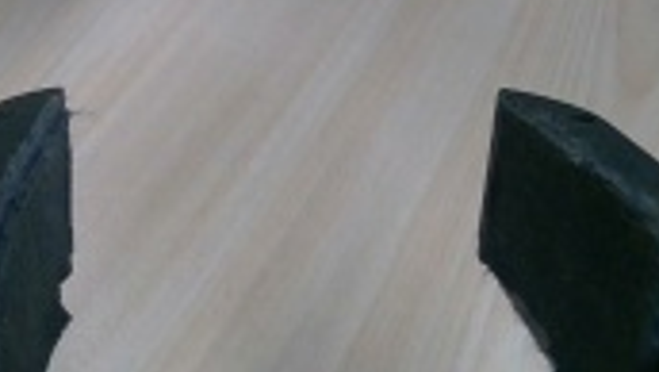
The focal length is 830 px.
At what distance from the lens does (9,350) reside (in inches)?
3.00

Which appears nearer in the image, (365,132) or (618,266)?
(618,266)

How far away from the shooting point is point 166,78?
0.22 meters

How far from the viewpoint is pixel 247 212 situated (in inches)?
7.94

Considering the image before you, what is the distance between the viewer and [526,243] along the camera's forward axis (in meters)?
0.10

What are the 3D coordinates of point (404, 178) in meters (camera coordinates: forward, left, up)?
(0.214, -0.018, 0.002)

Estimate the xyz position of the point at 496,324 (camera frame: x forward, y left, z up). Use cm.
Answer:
(19.6, -3.6, -3.0)

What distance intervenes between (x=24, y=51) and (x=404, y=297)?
0.12 m

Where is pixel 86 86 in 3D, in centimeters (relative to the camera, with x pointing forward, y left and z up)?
(21.5, 6.5, 2.7)

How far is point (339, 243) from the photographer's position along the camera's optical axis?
0.20 meters

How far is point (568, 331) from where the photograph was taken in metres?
0.09

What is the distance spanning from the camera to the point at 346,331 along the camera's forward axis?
0.620 ft

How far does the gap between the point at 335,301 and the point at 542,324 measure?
98 millimetres

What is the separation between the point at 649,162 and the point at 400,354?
10.7cm

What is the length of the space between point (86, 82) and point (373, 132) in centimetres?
7.8

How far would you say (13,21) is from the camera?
22.5cm

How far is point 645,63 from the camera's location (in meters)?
0.25

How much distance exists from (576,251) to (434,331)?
0.10 m

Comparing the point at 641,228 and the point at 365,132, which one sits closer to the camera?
the point at 641,228

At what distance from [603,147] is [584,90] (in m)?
0.15
